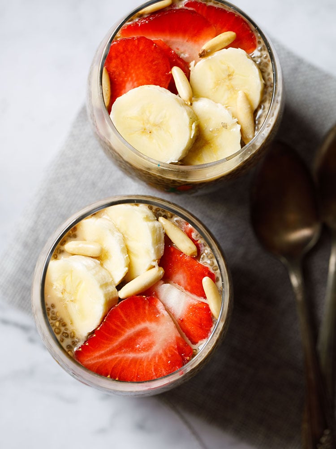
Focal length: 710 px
**Tell me if the spoon bowl at pixel column 285, row 204 is farther away than the glass of chia pudding at pixel column 131, row 295. Return JSON.**
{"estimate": true}

**In this photo, does the glass at pixel column 93, row 376 lie less than 0.1 m from the point the shot was taken from? Return JSON.**
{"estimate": false}

**Is the gap between the camera and the banana slice at pixel column 155, row 122 smaller than 0.64 m? Return JSON.**
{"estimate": true}

**Work out how far the pine nut at pixel column 245, row 117 is from the camera's viewpoint. In m, please. Return JSON.**
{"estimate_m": 0.265}

**Quick check: how far is the pine nut at pixel column 245, row 117 from the red strawberry at pixel column 135, row 343, in m? Return JSON.**
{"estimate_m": 0.093}

